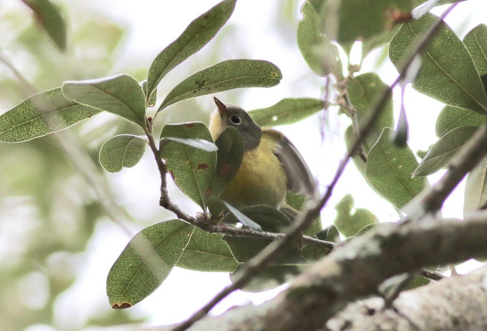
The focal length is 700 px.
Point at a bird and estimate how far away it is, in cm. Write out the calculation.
Pixel: (261, 162)
Opposite edges: (213, 98), (286, 205)
Apparent size = √((286 - 213)² + (205 - 98)²) = 130 px
True size ≈ 8.4 cm
Distance from the camera = focal length × true size / apparent size = 700 × 8.4 / 130 = 45.2 cm
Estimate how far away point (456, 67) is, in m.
0.337
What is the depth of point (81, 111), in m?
0.335
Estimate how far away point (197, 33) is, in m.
0.317
